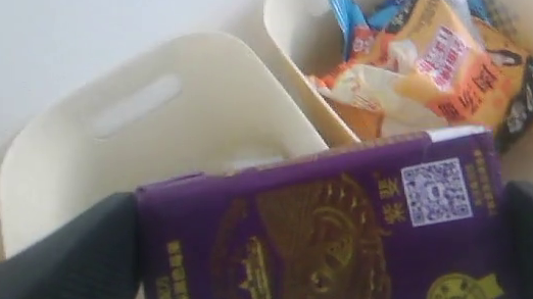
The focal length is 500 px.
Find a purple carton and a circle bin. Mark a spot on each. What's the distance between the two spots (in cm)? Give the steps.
Purple carton: pixel (352, 259), depth ≈ 8.2 cm
Circle bin: pixel (195, 106), depth ≈ 41.0 cm
Difference in the image plane ≈ 10.9 cm
Depth difference = 41.0 − 8.2 = 32.8 cm
Distance = √(difference in the image plane² + depth difference²) = √(10.9² + 32.8²) = 34.6 cm
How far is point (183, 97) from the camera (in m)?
0.402
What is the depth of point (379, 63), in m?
0.336
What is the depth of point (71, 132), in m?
0.363
